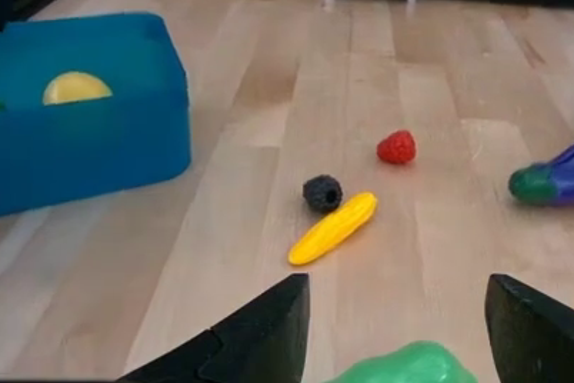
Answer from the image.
Sweeping a sheet leftward across the whole view, which ends up covered first: the lemon or the eggplant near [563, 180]?
Answer:
The eggplant.
Suppose an object were set at the exact midpoint of the dark berry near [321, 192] and the lemon. Would it show up left of the dark berry in the image?
Answer:
Yes.
Suppose the photo is turned upside down. Does the dark berry end up nearer the bottom than the lemon?
Answer:
No.
Would a coin placed midway between the dark berry and the eggplant be on the left of the eggplant in the photo?
Answer:
Yes.
